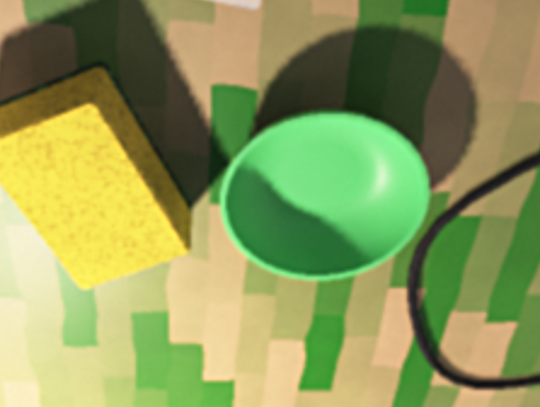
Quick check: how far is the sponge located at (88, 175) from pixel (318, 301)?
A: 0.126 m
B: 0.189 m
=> B
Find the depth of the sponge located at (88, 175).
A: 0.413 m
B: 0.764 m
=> A
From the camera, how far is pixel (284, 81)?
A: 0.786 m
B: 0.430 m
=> B
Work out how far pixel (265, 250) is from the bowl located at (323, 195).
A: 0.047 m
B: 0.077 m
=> A
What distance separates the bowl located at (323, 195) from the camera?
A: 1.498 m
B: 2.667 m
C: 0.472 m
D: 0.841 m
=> C
